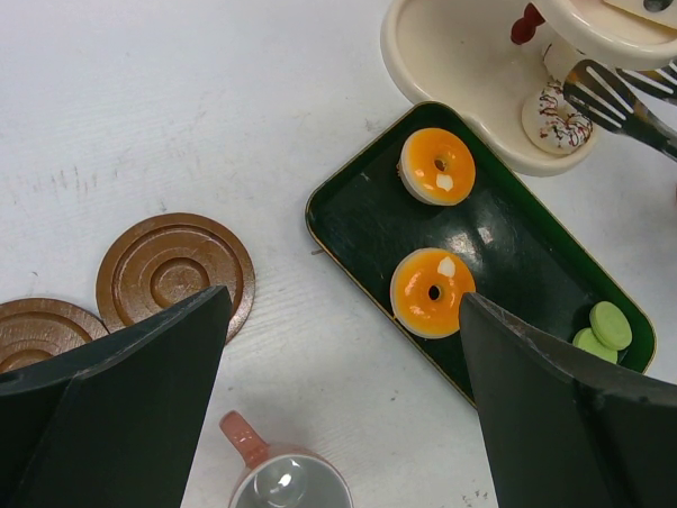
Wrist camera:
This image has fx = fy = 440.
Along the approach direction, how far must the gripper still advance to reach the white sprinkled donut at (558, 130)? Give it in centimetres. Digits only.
26.8
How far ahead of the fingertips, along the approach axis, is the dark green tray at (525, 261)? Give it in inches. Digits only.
6.7
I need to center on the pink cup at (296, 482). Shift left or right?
left
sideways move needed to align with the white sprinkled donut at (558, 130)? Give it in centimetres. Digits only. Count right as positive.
18.9
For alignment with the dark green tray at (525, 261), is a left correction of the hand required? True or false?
False.
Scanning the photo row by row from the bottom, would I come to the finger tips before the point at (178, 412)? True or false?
False.
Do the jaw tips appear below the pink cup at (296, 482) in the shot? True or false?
False.
